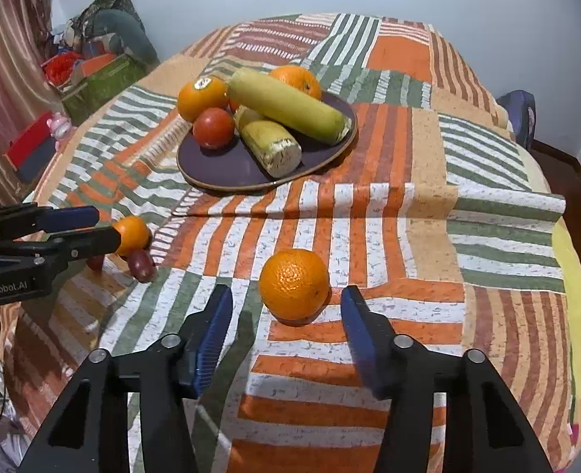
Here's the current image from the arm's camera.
Q: Is distance camera to the patchwork cloth at (417,162) smaller than 100 millimetres? Return a boolean.
A: False
Q: Is distance camera to the surface at (111,255) smaller than 320 millimetres? Return a boolean.
A: True
Q: Is distance camera to the surface at (215,249) smaller than 440 millimetres? Return a boolean.
A: True
Q: Is distance camera to the surface at (331,366) smaller than 70 millimetres? Return a boolean.
A: False
Q: Is distance camera to the surface at (309,130) smaller than 300 millimetres? Return a boolean.
A: True
